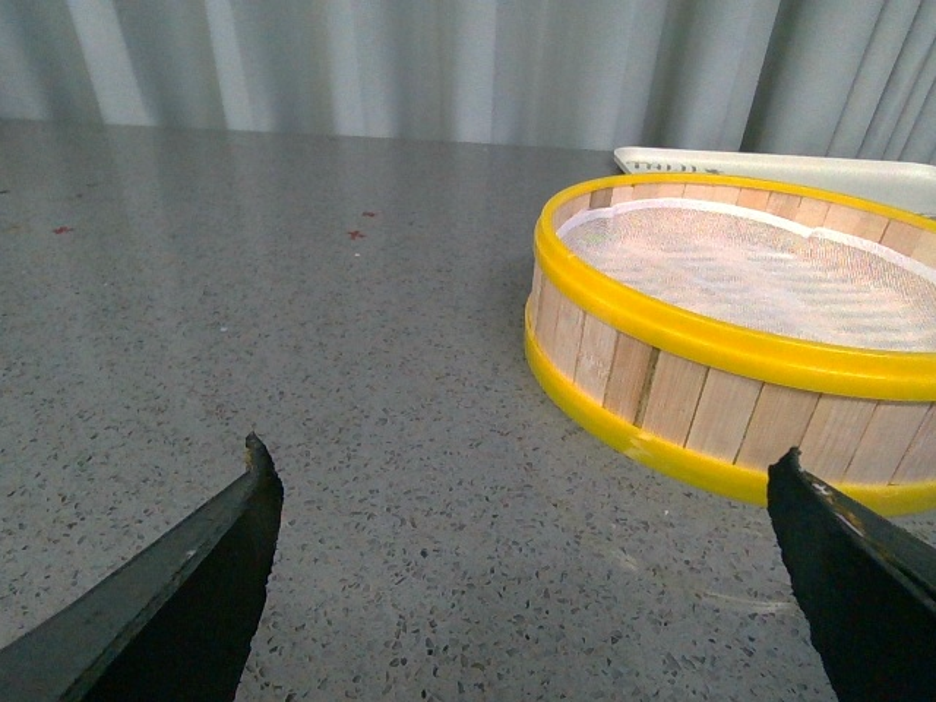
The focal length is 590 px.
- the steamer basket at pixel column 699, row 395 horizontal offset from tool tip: 7 centimeters right
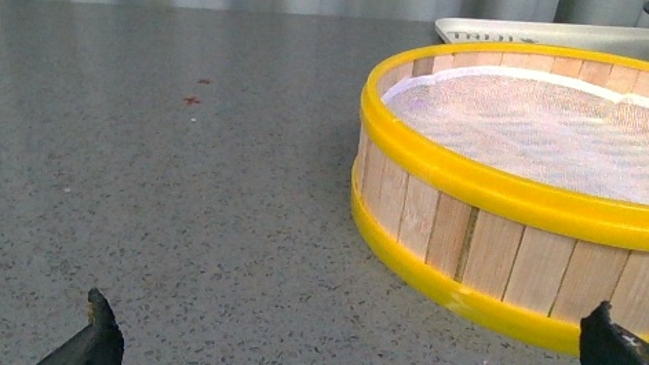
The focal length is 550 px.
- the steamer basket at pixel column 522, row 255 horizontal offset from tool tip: 8 centimeters right
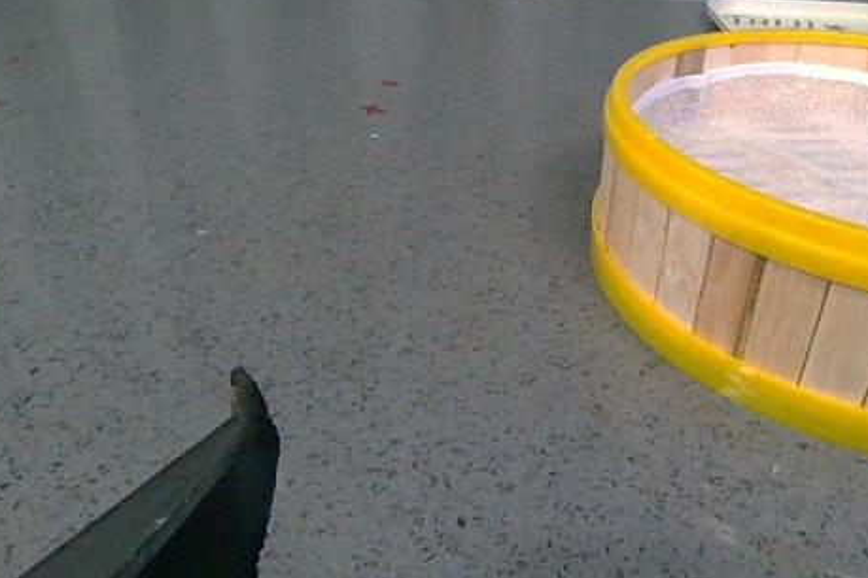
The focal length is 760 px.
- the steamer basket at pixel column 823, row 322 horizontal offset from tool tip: 7 centimeters right
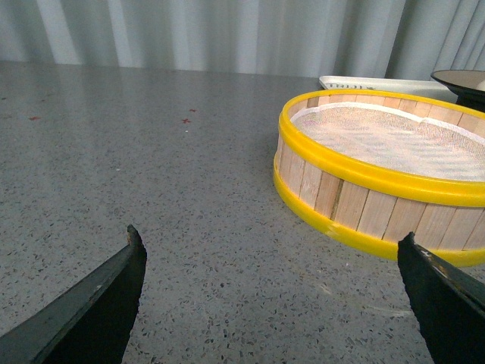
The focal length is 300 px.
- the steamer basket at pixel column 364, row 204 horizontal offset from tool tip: 7 centimeters right
